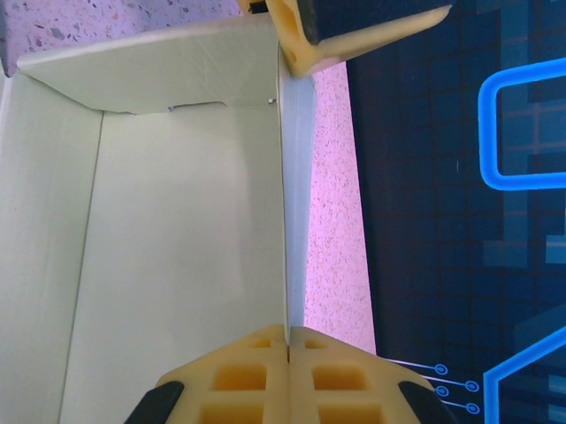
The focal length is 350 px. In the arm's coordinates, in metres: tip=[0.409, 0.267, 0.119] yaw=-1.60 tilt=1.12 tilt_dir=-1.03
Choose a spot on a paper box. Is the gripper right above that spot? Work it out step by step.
Paper box: pixel (178, 247)
Going straight down, the gripper lands at: (67, 303)
Gap right in the picture ≈ 0.020 m
Gap up in the picture ≈ 0.025 m
Picture right, in the arm's axes = (cos(yaw), sin(yaw)) = (cos(-1.60), sin(-1.60)) = (-0.029, -1.000)
Picture up, in the arm's axes = (-sin(yaw), cos(yaw)) = (1.000, -0.029)
Move = gap right × picture right + gap up × picture up = 0.020 × (-0.029, -1.000) + 0.025 × (1.000, -0.029) = (0.024, -0.021) m
Target = tip + move = (0.409, 0.267) + (0.024, -0.021) = (0.433, 0.246) m
Length of the move = √(0.024² + (-0.021)²) = 0.032 m
Lined up (within 0.02 m)? 0.032 ≥ 0.02, so no
